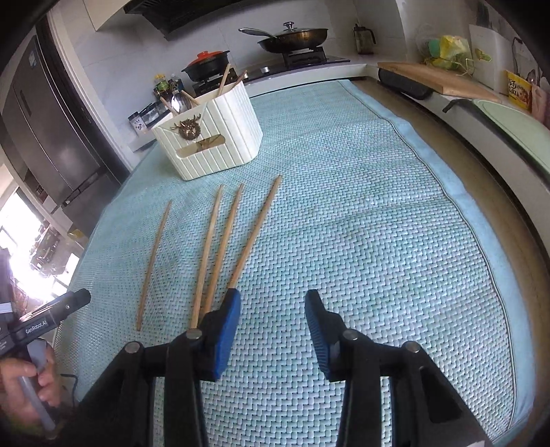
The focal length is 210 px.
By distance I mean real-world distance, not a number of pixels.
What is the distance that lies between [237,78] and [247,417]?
46.65 inches

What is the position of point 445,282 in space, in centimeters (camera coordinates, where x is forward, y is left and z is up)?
(13.5, -15.1, -3.8)

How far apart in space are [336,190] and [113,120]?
994mm

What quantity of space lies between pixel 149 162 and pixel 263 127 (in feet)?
1.335

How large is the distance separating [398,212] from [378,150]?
128 mm

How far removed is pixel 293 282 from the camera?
0.186 m

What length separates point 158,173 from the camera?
1.522 feet

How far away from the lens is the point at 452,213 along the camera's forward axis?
0.552 feet

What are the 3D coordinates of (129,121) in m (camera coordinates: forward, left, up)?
(0.704, 0.659, 0.540)

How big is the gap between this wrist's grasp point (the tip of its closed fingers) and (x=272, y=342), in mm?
56

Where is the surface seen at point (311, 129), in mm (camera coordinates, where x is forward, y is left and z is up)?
(358, -76, 205)

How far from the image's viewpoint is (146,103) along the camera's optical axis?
2.770 ft

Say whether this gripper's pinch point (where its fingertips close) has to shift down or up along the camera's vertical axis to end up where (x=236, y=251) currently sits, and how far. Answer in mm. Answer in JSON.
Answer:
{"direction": "up", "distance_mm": 21}

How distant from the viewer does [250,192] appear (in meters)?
0.277

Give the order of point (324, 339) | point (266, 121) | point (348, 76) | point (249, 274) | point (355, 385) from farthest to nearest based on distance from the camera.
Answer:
1. point (348, 76)
2. point (266, 121)
3. point (249, 274)
4. point (324, 339)
5. point (355, 385)

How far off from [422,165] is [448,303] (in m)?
0.191

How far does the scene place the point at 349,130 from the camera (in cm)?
30.5

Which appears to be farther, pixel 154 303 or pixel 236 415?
pixel 154 303

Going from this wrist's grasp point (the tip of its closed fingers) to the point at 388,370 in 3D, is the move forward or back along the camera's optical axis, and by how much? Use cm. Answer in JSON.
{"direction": "back", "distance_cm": 6.8}

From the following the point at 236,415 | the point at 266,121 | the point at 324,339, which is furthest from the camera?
the point at 266,121

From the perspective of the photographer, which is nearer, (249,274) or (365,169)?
(249,274)

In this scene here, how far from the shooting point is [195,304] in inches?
7.62

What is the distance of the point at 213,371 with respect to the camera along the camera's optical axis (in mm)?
63

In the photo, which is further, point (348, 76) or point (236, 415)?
point (348, 76)

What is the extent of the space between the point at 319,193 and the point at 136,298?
0.273m

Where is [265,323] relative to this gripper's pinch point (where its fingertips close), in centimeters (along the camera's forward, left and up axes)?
(4.0, 0.6, -3.6)

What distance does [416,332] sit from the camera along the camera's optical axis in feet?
0.404
